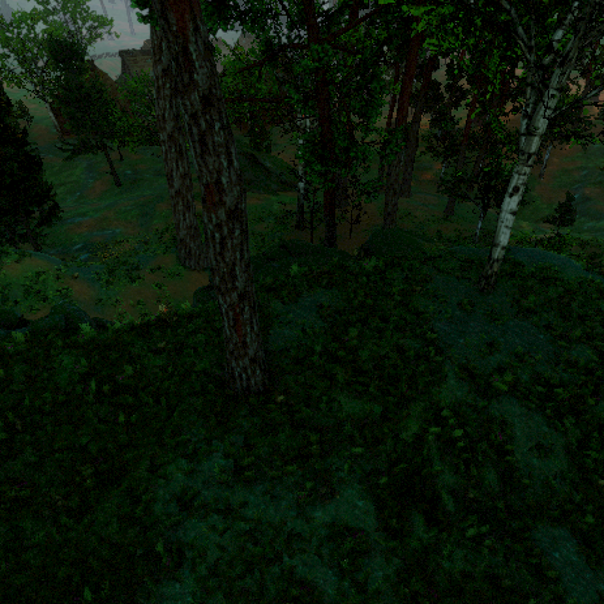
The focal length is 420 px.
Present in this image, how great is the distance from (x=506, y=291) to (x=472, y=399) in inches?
197

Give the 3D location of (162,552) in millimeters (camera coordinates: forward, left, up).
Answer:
(7143, 2358, -4275)

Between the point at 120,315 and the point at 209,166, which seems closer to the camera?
the point at 209,166

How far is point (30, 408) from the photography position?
9.72 meters

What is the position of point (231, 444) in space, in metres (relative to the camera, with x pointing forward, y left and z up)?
(8.86, 1.47, -3.02)

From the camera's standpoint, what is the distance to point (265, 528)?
298 inches

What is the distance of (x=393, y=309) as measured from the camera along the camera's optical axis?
12196 mm

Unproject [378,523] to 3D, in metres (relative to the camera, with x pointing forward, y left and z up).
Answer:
(7.61, -1.46, -4.18)

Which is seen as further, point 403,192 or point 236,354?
point 403,192

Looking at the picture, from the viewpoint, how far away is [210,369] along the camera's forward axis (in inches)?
417

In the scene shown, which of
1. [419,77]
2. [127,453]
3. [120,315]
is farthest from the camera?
[419,77]

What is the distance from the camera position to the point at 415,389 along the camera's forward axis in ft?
32.2

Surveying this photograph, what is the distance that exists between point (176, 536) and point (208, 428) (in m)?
2.22

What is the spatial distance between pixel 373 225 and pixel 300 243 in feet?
60.5

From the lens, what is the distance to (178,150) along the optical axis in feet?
81.9

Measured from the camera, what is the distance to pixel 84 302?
2425 centimetres

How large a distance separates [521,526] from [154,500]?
7.44 m

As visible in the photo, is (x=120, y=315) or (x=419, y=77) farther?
(x=419, y=77)

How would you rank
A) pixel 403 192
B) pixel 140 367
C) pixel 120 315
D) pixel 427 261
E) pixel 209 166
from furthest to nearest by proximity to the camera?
1. pixel 403 192
2. pixel 120 315
3. pixel 427 261
4. pixel 140 367
5. pixel 209 166

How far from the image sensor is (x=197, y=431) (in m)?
9.18

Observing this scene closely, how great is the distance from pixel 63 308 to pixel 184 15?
36.2 ft

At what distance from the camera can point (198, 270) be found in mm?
29169

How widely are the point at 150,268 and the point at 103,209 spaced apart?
54.0 ft
